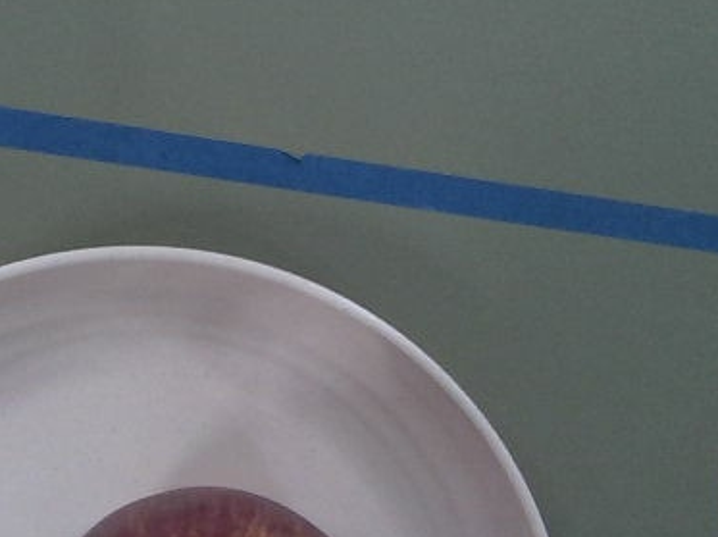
Query: What's the camera depth reading for the plate located at 6,443? It may not be in the frame, in which case answer 'null'.
Result: approximately 21.0 centimetres
